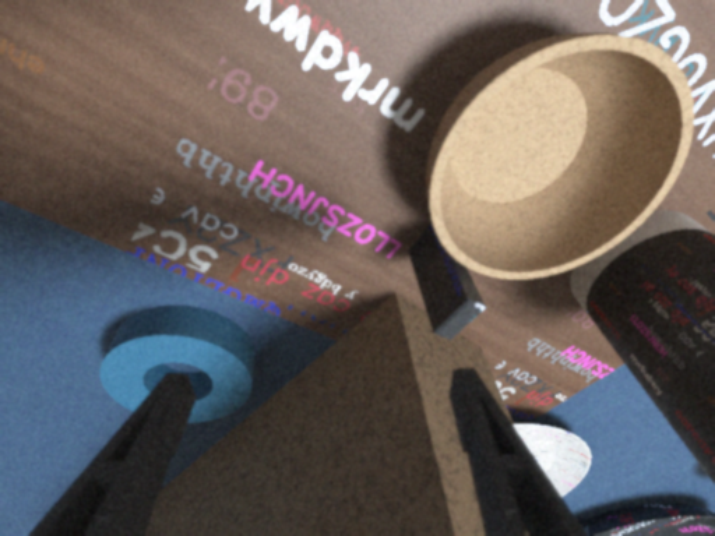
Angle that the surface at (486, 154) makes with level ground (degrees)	0
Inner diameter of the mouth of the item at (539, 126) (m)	0.074
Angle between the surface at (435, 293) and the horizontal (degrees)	90
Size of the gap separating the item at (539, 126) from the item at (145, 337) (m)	0.110
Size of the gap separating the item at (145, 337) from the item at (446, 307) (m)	0.091
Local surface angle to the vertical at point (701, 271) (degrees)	0
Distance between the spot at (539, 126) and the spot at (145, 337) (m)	0.180
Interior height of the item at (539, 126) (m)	0.032
